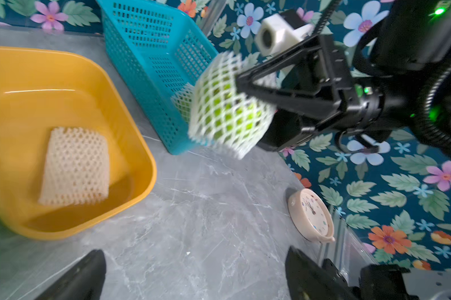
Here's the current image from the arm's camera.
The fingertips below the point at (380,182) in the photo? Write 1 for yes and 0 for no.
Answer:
1
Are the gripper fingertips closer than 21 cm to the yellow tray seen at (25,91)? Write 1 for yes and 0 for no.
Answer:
0
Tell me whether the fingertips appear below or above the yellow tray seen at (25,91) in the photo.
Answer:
below
